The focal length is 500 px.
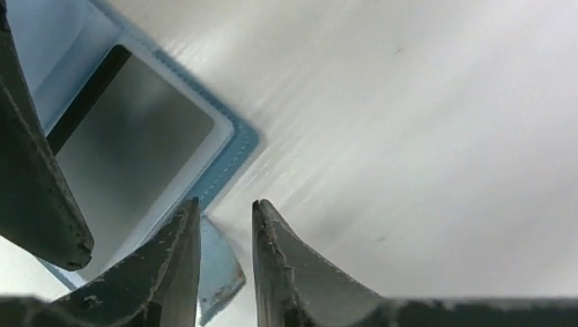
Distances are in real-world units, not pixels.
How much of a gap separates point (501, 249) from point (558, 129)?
0.052 m

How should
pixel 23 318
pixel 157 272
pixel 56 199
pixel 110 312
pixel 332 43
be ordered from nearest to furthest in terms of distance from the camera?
pixel 23 318 < pixel 110 312 < pixel 157 272 < pixel 56 199 < pixel 332 43

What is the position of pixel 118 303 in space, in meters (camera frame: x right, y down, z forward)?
(-0.025, 0.021, 0.072)

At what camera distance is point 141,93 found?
0.206 metres

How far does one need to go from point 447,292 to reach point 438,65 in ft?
0.299

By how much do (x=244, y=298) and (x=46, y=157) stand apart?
0.103m

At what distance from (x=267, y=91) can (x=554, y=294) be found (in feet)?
0.454

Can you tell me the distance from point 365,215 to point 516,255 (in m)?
0.060

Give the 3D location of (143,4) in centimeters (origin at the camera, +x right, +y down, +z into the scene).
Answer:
(-6.2, -6.8, 20.6)

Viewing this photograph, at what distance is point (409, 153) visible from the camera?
208 millimetres

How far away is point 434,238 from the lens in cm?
20.9

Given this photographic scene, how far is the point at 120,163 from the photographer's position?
207mm

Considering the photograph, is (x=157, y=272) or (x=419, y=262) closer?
(x=157, y=272)

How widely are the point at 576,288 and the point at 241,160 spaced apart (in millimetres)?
141

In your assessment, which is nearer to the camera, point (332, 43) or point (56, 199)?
point (56, 199)

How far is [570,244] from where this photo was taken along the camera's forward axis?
20.9cm

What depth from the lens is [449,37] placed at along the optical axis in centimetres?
20.6

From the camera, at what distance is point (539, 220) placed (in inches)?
8.20

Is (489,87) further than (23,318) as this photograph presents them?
Yes

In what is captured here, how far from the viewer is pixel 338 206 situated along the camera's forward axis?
20.9 centimetres

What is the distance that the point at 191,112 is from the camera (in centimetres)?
20.7

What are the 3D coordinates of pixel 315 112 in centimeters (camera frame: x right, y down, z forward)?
(1.0, -2.1, 20.7)

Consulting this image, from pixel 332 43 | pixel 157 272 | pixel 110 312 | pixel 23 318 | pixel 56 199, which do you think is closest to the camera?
pixel 23 318
